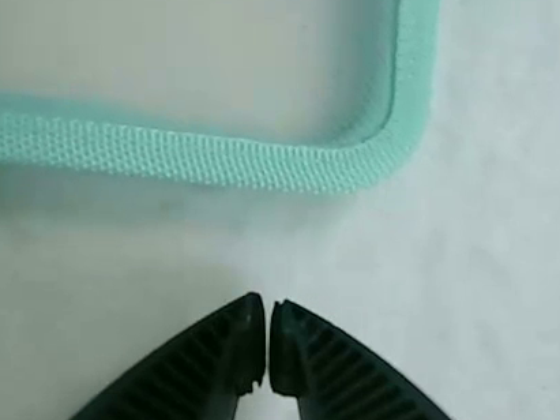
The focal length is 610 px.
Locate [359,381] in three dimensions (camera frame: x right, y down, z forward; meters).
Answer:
(0.014, 0.031, 0.108)

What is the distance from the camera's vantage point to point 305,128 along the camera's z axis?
16.5 centimetres

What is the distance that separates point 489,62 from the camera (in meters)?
0.18

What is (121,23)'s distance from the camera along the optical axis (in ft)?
0.53

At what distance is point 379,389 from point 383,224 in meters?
0.07

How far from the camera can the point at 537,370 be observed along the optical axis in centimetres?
17.0

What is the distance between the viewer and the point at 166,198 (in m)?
0.16

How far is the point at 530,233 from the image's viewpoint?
6.89 inches

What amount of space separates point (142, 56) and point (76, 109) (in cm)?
2.1

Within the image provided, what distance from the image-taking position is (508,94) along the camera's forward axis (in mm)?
180

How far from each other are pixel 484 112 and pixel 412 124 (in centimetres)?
3.0

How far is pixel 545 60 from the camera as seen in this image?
181mm

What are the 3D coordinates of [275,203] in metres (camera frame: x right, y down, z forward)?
(-0.001, -0.002, 0.164)

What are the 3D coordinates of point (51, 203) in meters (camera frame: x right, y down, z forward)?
(-0.057, -0.001, 0.157)

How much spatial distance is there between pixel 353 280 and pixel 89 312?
68 millimetres

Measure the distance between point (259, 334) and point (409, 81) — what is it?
7.8 centimetres

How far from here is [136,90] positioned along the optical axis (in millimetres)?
160

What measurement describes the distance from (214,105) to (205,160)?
2.2 cm
